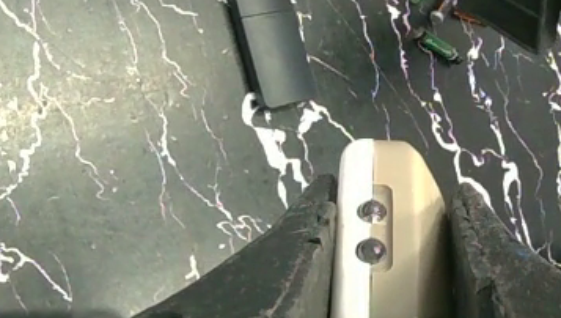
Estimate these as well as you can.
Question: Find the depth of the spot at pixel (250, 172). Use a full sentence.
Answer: The camera is separated from the spot at pixel (250, 172) by 0.406 m.

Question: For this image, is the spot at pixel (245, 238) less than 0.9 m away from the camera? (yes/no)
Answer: yes

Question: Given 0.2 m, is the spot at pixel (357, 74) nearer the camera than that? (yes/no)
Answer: no

